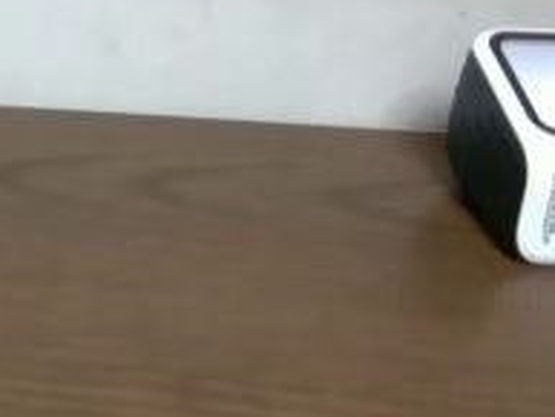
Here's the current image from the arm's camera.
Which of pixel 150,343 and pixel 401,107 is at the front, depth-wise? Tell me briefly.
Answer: Pixel 150,343 is closer.
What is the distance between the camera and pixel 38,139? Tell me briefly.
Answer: That's 21.8 inches.
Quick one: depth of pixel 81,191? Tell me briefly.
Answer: Around 20.0 inches.
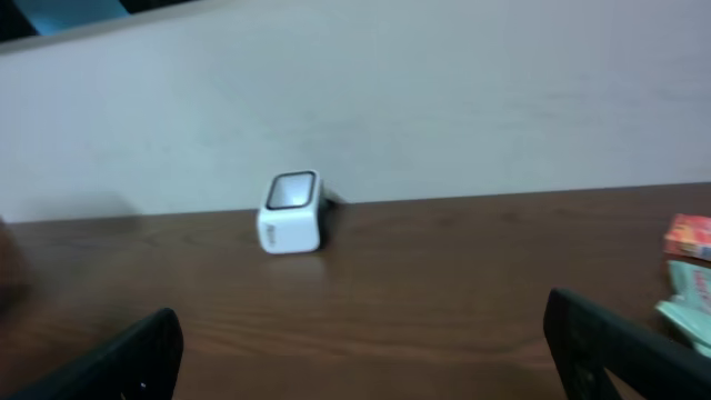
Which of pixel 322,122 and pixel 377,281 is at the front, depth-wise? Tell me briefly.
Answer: Pixel 377,281 is closer.
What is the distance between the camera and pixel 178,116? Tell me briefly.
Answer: That's 24.8 inches.
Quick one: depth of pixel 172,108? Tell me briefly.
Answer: Around 24.6 inches.
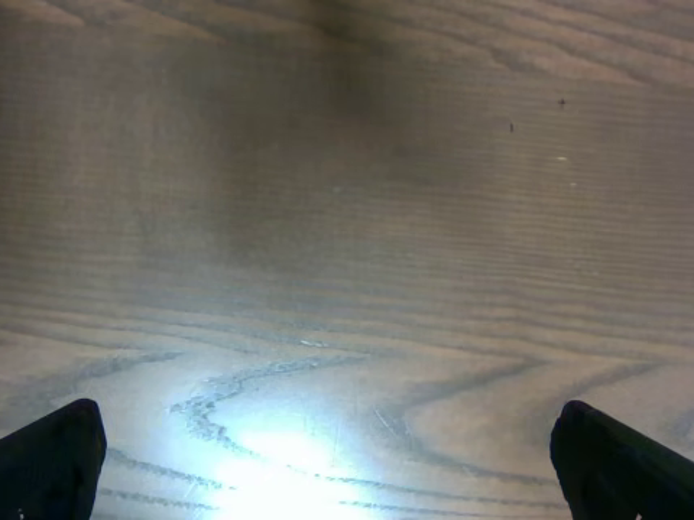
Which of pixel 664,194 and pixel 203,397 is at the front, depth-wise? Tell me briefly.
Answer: Pixel 203,397 is closer.
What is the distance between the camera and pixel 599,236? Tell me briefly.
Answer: That's 12.1 inches.
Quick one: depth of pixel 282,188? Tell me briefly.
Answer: Around 10.8 inches.
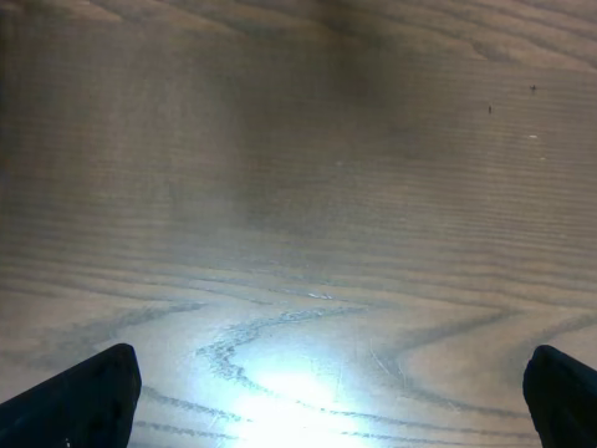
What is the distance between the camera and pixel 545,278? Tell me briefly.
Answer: That's 11.2 inches.
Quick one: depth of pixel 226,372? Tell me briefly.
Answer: Around 10.8 inches.
